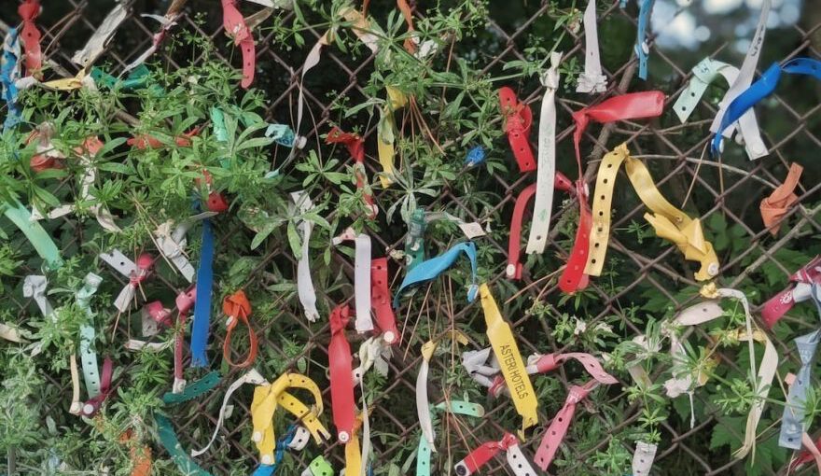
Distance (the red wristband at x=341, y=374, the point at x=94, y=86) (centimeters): 33
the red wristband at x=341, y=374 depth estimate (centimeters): 94
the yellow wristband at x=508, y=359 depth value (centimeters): 90
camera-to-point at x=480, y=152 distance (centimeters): 92
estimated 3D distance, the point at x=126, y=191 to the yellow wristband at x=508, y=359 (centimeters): 35
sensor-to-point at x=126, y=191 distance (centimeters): 96
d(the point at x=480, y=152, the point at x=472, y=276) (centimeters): 10
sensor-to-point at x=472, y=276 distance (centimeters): 91
